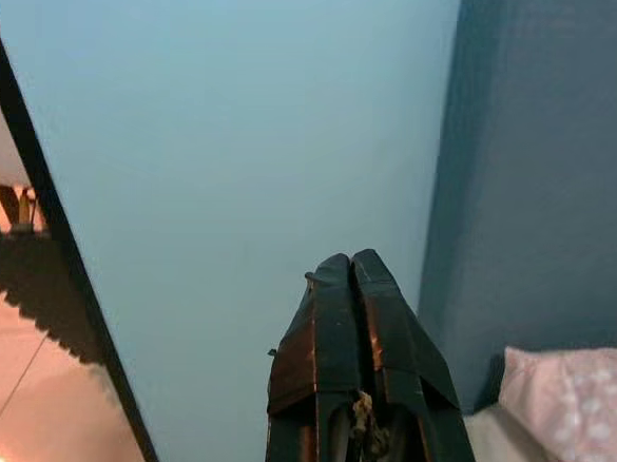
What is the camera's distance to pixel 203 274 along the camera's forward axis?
1.719 ft

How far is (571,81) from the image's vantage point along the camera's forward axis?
34.5cm

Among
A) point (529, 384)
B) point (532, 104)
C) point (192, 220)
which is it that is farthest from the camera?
point (192, 220)

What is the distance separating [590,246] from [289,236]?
31.7cm

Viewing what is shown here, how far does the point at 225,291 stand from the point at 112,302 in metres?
0.14

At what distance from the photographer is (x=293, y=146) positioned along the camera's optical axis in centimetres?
44.4

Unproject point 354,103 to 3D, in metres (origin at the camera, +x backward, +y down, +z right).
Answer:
(-0.426, -0.128, 0.047)

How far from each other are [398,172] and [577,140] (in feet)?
0.56

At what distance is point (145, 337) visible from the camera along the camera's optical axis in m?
0.57

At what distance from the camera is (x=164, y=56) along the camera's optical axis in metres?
0.38

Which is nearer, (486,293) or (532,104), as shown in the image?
(532,104)

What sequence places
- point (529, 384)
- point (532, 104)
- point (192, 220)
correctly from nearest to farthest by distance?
point (532, 104) < point (529, 384) < point (192, 220)

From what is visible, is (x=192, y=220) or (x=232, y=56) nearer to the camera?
(x=232, y=56)

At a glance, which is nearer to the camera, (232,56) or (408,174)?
(232,56)

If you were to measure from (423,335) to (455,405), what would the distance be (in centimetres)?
1.2

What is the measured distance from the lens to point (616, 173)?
39.5 cm

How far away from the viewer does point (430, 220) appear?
0.50m

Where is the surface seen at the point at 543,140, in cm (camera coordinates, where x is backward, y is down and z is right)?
(-36.9, -7.9, 20.5)

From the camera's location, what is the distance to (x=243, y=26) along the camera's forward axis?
14.79 inches

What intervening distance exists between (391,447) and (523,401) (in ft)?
1.36

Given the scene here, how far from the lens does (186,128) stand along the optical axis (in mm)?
422

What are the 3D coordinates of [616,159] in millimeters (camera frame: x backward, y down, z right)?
(-388, -65, 280)

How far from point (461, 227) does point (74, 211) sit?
1.334 ft
